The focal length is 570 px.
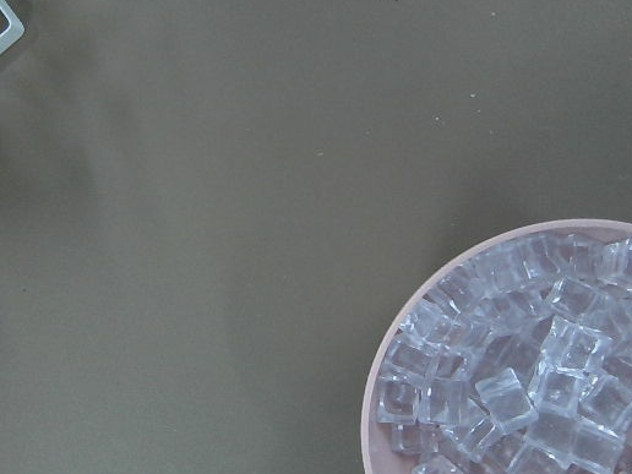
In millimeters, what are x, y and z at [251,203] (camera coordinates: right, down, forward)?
(-41, -21, 359)

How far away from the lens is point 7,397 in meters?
0.38

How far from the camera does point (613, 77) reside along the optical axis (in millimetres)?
338

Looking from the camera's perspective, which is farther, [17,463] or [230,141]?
[17,463]

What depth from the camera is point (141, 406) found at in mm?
375

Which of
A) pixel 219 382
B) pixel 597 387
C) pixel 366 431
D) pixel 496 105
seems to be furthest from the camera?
pixel 219 382

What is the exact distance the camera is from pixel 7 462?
0.38 m

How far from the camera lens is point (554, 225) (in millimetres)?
254

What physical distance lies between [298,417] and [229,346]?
0.06 m

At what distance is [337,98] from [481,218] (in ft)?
0.38

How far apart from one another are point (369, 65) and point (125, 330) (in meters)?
0.23

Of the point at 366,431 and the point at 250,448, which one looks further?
the point at 250,448

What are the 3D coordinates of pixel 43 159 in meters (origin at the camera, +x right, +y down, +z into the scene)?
(-0.175, -0.050, 0.365)

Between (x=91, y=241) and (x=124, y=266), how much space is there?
0.03 metres

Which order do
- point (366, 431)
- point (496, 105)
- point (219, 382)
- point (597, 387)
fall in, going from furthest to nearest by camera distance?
point (219, 382) > point (496, 105) > point (597, 387) > point (366, 431)

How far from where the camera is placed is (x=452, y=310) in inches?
11.15

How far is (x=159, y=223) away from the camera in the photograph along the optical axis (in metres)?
0.36

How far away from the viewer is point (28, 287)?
372mm

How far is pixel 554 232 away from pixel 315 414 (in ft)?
0.63

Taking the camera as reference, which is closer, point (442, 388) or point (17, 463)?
point (442, 388)

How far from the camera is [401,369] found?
0.939 ft

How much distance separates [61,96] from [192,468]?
25.5cm

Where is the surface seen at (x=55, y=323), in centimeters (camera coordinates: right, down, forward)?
(-17.0, 5.7, 37.3)
